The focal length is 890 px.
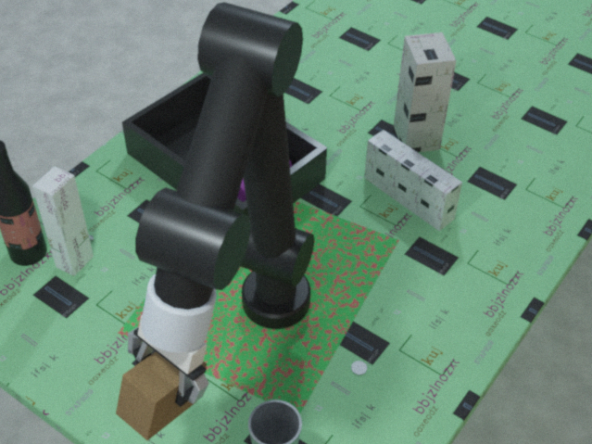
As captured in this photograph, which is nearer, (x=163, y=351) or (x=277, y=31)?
(x=277, y=31)

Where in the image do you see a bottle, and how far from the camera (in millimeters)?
[14,209], 1327 millimeters

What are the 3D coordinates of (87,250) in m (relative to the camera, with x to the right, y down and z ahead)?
(-0.331, 0.046, 1.413)

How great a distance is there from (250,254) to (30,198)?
35.8 cm

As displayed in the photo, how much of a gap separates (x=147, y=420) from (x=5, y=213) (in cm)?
49.0

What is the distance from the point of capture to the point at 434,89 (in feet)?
4.941

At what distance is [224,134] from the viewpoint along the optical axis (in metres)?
0.894

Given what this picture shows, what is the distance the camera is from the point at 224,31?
922 millimetres

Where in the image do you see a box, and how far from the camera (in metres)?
[150,396], 0.977 metres

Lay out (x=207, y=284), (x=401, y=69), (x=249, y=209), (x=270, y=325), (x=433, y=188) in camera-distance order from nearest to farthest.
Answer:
(x=207, y=284) < (x=249, y=209) < (x=270, y=325) < (x=433, y=188) < (x=401, y=69)

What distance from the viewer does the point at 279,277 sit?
1261mm

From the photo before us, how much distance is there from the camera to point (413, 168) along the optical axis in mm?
1455

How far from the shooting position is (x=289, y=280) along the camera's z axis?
1.254m

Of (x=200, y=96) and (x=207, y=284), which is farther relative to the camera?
(x=200, y=96)

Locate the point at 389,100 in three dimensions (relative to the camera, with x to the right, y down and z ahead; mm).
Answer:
(180, -234, 1709)

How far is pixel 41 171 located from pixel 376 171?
144.4 cm

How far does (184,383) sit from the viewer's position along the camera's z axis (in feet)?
3.239

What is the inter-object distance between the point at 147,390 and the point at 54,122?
1.977 m

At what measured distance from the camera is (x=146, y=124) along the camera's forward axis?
1.580 meters
